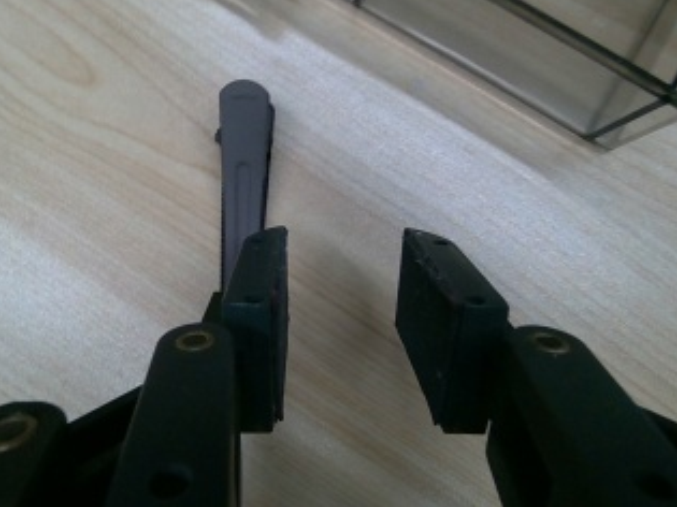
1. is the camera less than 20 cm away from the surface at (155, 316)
Yes.
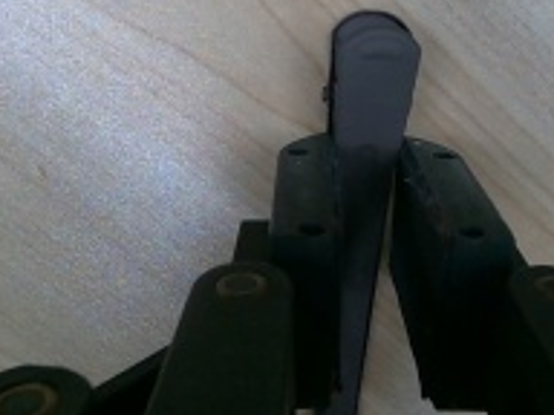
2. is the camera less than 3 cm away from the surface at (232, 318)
No.
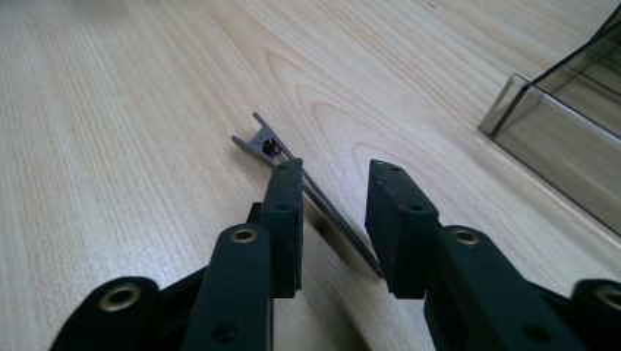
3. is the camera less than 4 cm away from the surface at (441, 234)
No.
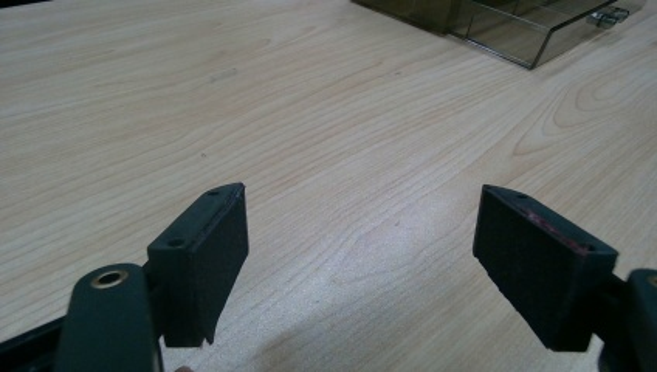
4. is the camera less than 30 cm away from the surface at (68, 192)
Yes.
